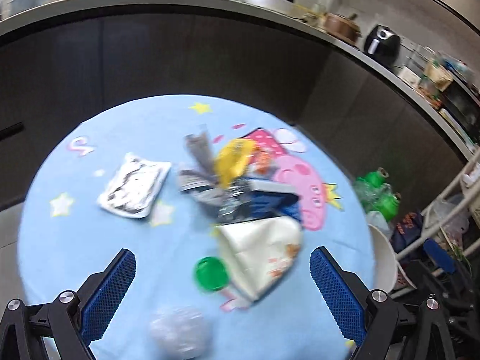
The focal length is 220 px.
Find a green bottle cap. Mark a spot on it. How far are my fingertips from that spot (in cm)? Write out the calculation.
Where the fingertips would meet: pixel (224, 248), depth ≈ 13.1 cm
Green bottle cap: pixel (211, 274), depth ≈ 22.4 cm
Forward = object depth - fingertip depth = 22.4 - 13.1 = 9.3 cm
Right of the fingertips ≈ -1.4 cm
Down from the fingertips ≈ 5.5 cm
Total distance = √(forward² + right² + down²) = √(9.3² + (-1.4)² + 5.5²) = 10.9 cm
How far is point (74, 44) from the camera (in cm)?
45.1
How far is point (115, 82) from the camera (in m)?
0.654
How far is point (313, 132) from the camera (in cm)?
152.4
